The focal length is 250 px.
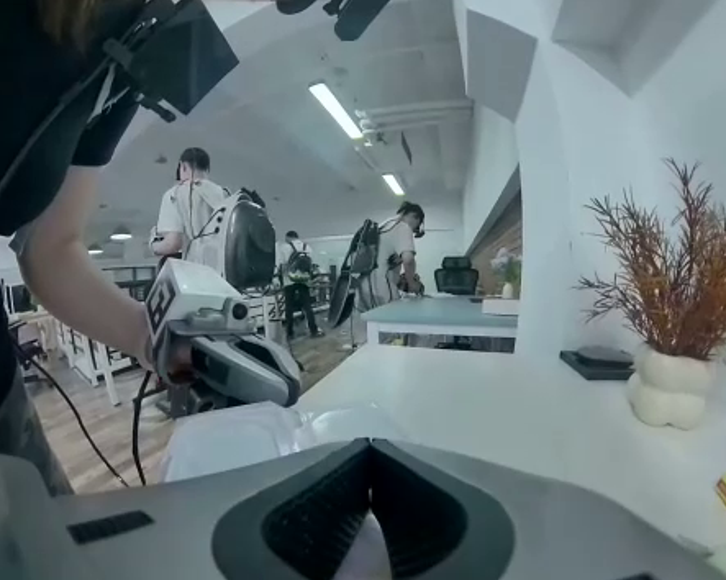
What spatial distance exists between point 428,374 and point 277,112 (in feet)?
12.537

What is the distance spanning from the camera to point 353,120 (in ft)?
9.131

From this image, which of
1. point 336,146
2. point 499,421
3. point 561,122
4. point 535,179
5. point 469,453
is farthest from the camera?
point 336,146

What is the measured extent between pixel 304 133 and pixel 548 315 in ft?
13.373

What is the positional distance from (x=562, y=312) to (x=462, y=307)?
2.810 ft

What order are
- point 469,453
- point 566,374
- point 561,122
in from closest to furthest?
point 469,453, point 566,374, point 561,122

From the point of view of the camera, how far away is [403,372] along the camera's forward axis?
1.194 ft

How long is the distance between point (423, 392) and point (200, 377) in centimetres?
25.3

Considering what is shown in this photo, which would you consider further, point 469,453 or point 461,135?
point 461,135

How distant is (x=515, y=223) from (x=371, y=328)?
1.229m

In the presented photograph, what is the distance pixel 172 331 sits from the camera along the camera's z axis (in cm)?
18.4

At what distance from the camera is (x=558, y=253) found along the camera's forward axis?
17.63 inches

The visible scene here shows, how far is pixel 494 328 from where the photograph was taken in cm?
86.0

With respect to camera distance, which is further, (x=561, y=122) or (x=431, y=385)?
(x=561, y=122)

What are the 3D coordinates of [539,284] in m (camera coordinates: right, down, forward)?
(0.452, -0.025, 0.561)

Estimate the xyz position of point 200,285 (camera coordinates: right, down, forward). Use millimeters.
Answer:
(-163, -8, 229)

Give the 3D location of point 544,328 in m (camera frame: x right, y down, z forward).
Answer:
(0.430, 0.081, 0.504)

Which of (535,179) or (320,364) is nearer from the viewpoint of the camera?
(535,179)

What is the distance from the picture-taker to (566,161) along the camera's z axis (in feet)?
1.250

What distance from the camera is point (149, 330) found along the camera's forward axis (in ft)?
0.659

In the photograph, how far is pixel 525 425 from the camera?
20.6cm

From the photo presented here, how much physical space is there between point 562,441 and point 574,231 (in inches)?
15.37

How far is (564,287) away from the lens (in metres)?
0.408
